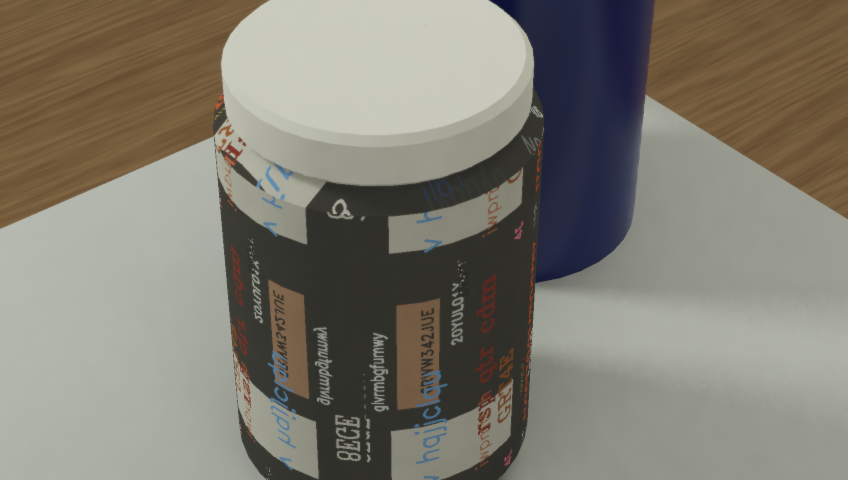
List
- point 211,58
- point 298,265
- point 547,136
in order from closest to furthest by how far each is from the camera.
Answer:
point 298,265 < point 547,136 < point 211,58

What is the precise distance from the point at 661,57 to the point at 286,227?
1509 millimetres

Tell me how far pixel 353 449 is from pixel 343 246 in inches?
2.73

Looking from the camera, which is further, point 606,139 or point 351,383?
point 606,139

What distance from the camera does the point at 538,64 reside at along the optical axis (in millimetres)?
518

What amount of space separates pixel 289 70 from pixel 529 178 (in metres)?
0.066

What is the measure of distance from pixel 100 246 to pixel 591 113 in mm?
172

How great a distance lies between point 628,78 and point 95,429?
0.194 meters

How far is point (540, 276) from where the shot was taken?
57.0cm

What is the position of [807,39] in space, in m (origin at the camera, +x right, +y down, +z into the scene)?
(0.422, -0.221, 1.923)

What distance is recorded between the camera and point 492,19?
0.447 metres

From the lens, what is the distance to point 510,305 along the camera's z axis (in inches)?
17.96

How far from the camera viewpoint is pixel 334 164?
412 mm

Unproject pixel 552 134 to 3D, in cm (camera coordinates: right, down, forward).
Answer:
(3.9, -3.2, 53.5)

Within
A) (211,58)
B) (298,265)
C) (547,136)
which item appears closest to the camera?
(298,265)

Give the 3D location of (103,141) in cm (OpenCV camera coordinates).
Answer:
(-32.5, -10.0, 176.8)

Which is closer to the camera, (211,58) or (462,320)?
(462,320)

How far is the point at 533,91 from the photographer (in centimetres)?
45.6

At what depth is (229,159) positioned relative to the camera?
433 mm

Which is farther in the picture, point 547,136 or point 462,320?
point 547,136

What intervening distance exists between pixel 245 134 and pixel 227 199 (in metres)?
0.024

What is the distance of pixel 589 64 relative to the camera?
0.524 metres

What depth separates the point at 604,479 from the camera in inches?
19.80
